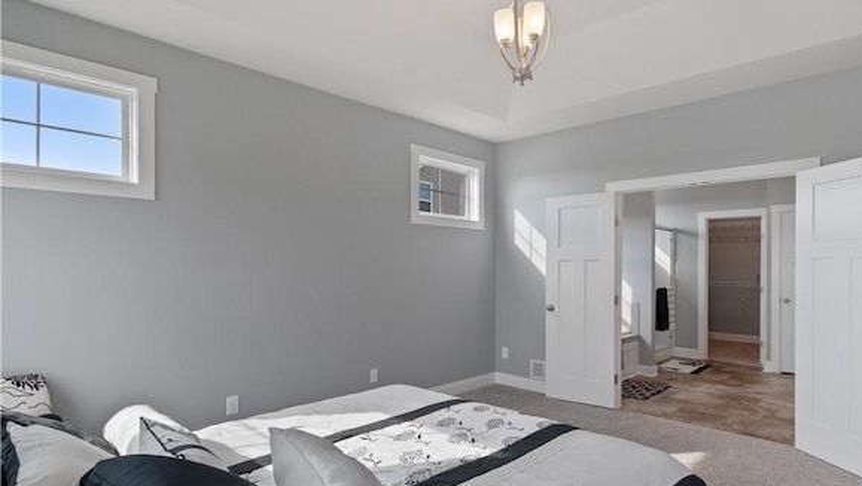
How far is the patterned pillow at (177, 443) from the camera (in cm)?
140.4
